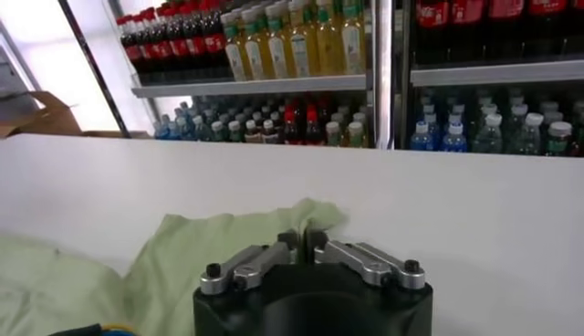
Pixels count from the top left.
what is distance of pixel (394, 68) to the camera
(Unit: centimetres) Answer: 65.6 centimeters
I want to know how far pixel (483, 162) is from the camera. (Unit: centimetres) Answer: 27.0 centimeters
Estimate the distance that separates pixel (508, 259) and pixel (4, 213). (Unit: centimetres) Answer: 48.8 centimeters
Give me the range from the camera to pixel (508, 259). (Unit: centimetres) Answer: 18.5 centimeters
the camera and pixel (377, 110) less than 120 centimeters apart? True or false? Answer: True
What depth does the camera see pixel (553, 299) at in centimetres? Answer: 16.2 centimeters
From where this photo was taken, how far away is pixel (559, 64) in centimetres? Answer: 62.0 centimeters
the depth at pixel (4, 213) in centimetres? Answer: 34.1 centimeters
